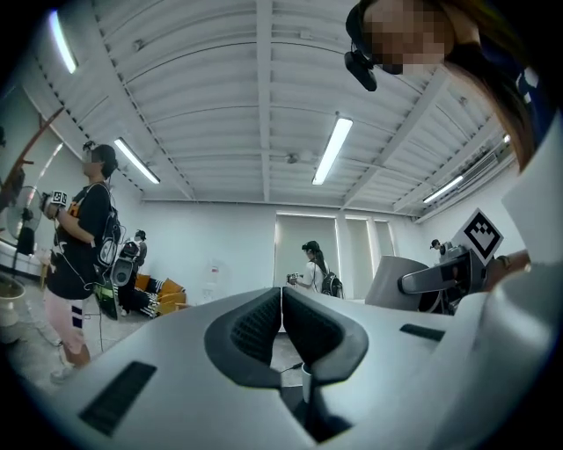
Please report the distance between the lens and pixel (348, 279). 298.4 centimeters.
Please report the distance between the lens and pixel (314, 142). 194.8 centimeters.
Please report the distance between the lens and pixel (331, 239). 342.7 centimeters.
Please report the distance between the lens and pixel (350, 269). 309.3 centimeters.
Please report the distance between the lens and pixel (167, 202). 329.5 centimeters.
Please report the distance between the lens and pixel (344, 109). 136.9 centimeters.
